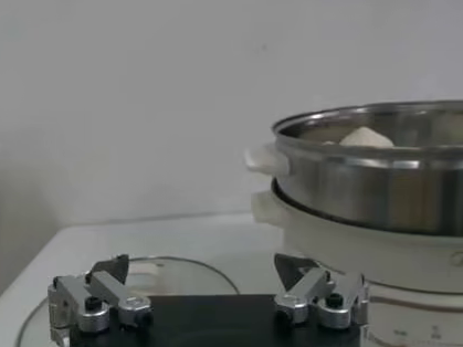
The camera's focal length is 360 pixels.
the handle seen at (266, 161) depth value (inches): 15.3
the handle seen at (266, 161) grip opening (inches): 1.9
